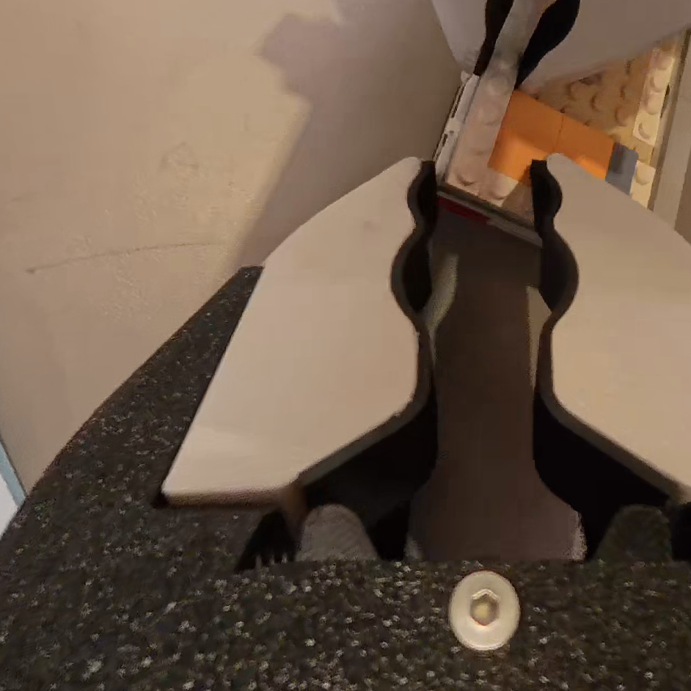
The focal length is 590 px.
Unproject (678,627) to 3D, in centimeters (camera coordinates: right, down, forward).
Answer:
(2.8, 2.3, 5.0)

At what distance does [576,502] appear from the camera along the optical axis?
0.076 meters

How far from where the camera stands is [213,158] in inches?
5.80

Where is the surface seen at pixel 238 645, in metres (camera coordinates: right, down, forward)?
(-0.007, 0.023, 0.058)

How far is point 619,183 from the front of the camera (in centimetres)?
13.8

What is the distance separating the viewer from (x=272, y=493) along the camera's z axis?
7.1 centimetres

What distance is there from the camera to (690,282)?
8.0 centimetres

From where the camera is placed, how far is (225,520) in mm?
70

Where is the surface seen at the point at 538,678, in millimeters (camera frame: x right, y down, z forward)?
(16, 25, 51)

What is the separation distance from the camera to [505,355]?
16.0cm

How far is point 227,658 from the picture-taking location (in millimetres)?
57

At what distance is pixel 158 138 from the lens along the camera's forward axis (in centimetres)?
14.5
